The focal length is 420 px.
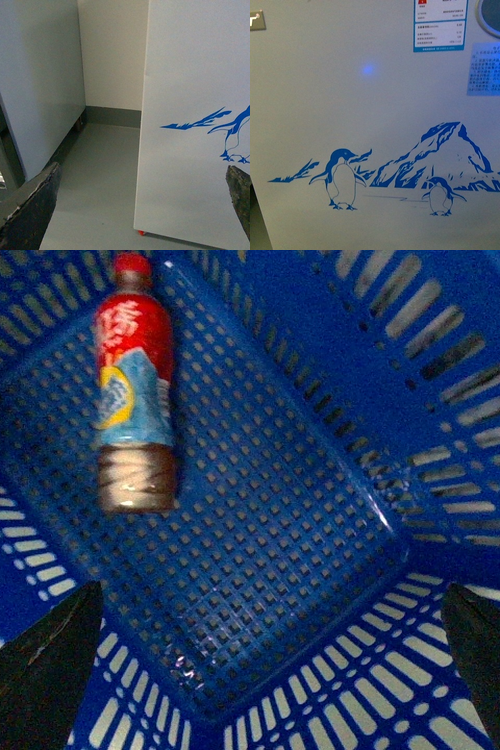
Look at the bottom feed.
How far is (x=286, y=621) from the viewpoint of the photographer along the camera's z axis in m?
0.380

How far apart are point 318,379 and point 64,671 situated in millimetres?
299

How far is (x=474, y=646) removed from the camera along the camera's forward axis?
89mm

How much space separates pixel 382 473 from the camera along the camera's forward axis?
14.01 inches

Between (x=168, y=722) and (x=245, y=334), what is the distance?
1.108 feet

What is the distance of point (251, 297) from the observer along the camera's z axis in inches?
13.10

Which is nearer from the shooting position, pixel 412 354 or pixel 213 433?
pixel 412 354

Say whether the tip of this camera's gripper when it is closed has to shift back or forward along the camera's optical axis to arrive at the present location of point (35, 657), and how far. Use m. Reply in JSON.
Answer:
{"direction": "back", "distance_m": 0.030}

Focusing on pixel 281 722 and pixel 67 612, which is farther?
pixel 281 722

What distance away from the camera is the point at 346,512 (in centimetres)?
38.9

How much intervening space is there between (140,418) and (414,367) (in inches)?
7.66

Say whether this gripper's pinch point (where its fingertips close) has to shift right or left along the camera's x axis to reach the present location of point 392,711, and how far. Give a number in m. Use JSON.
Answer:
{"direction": "right", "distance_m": 0.082}

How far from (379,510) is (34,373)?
34.3 cm

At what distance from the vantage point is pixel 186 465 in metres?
0.376

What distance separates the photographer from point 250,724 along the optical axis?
33.4 centimetres

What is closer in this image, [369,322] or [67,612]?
[67,612]

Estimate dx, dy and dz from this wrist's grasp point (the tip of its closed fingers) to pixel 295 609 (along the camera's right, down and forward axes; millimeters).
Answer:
(37, 75, 276)

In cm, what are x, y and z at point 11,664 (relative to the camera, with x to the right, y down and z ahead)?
(-4.1, 2.8, 6.8)

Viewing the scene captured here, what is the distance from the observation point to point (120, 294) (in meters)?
0.326

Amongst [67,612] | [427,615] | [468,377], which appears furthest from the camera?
[427,615]

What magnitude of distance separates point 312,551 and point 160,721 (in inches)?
7.40

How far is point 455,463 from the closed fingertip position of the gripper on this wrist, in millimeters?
216

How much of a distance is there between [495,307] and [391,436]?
0.433 ft

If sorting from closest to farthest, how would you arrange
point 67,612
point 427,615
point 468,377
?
1. point 67,612
2. point 468,377
3. point 427,615

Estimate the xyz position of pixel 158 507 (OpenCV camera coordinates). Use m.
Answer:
(-0.071, 0.006, 0.323)

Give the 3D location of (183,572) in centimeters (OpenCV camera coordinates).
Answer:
(-5.9, 6.4, 36.7)

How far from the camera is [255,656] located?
373 mm
